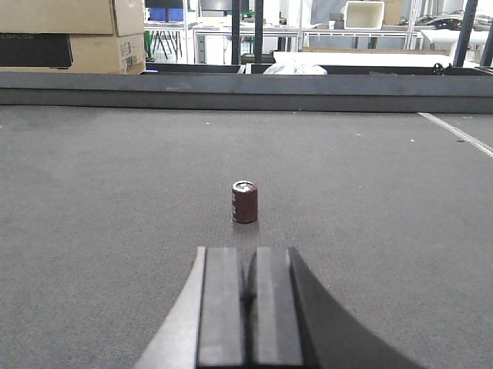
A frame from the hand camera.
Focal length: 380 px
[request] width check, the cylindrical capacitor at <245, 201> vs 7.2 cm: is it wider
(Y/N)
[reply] N
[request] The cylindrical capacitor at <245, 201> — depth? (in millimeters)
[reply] It's roughly 419 mm from the lens.
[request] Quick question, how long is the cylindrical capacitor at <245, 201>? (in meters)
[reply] Looks like 0.048 m.
